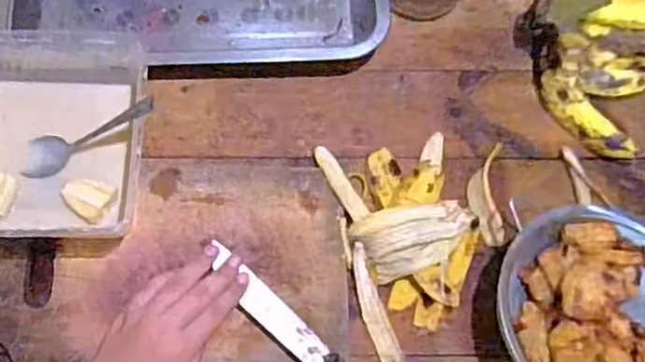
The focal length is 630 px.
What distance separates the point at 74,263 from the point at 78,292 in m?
0.02

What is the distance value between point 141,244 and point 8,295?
0.12 meters

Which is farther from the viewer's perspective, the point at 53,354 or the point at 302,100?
the point at 302,100

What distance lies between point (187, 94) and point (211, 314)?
0.681 ft

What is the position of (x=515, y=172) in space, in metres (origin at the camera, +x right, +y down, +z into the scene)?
(0.167, -0.008, 0.605)

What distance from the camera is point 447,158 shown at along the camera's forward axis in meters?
0.60

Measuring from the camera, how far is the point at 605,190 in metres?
0.62

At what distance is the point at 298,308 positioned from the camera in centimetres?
53.3

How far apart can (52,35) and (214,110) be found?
15.7 cm

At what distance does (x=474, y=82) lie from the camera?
0.61m

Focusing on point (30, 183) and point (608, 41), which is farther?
point (608, 41)

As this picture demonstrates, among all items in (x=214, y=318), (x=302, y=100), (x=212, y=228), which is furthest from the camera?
(x=302, y=100)

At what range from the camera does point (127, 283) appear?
0.51 meters

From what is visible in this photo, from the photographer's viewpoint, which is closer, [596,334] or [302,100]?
[596,334]

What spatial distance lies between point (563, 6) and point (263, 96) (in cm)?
25.9

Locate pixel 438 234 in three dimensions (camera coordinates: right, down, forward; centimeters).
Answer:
(9.2, 4.4, 55.4)

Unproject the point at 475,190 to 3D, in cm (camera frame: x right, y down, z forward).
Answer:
(13.0, 0.8, 59.4)

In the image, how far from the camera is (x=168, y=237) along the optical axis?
1.717 ft

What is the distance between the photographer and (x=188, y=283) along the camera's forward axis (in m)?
0.47

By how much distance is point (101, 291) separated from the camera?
1.651 feet

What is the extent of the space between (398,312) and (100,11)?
1.272ft

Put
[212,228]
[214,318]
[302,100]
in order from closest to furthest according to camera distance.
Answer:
[214,318] < [212,228] < [302,100]

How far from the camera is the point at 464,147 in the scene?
60.0 cm
